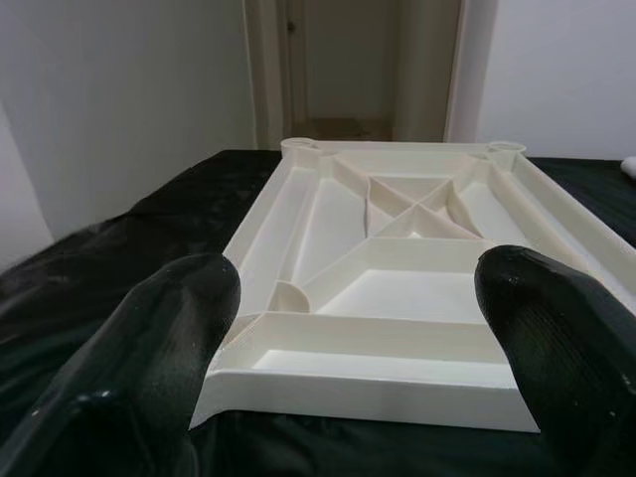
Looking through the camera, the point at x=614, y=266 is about 29 centimeters away.
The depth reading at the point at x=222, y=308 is 9 centimeters.
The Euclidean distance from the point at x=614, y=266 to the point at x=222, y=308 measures 31 centimeters.
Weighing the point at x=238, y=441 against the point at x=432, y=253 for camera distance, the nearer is the point at x=238, y=441.
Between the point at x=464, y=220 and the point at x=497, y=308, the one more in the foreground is the point at x=497, y=308.
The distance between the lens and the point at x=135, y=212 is 42 centimeters.
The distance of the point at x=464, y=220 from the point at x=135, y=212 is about 34 centimeters.
